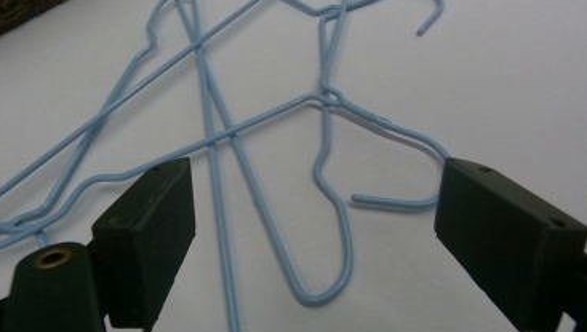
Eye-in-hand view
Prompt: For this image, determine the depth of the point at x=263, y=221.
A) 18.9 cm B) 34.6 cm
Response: A)

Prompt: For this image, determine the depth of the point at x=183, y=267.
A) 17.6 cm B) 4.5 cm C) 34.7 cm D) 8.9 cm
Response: A)

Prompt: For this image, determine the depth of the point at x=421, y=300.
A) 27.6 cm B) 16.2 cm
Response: B)

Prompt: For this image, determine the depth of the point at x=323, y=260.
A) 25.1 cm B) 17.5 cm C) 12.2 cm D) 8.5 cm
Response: B)

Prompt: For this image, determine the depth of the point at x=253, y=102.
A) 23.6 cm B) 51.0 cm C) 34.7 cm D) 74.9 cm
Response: A)

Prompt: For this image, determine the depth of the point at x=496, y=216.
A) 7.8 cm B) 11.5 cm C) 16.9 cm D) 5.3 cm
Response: A)

